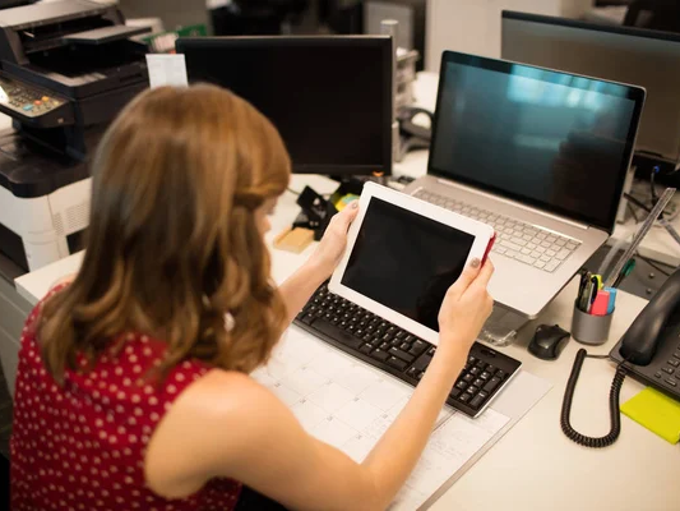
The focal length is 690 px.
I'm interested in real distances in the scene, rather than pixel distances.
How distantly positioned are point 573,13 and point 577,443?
255cm

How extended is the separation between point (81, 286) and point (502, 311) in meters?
0.85

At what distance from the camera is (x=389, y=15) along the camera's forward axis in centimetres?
401

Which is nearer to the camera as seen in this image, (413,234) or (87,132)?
(413,234)

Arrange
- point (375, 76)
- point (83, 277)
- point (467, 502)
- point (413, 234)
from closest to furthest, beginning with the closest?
1. point (83, 277)
2. point (467, 502)
3. point (413, 234)
4. point (375, 76)

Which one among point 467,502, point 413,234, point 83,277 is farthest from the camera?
point 413,234

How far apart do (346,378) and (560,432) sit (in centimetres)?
37

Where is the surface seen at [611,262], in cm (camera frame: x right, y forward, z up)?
(63, 162, -2)

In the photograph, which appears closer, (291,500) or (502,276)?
(291,500)

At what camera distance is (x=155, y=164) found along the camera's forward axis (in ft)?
2.49

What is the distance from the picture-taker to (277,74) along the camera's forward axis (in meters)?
1.61

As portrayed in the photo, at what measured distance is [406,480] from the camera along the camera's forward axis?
1.01 meters

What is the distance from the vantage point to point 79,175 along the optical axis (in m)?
1.78

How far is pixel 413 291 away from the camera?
3.85 ft

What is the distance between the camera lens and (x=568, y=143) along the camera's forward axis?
1388mm

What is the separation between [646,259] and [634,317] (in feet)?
0.99

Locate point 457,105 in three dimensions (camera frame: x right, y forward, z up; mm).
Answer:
(260, 1534, 332)

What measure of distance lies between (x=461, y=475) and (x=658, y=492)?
0.93 ft

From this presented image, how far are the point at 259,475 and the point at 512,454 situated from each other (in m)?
0.45

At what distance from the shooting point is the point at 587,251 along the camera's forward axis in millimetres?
1355

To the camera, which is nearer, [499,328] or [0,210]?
[499,328]

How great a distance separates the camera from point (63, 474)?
2.85 feet

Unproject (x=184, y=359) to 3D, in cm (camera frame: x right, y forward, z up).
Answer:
(-18, 81, -12)
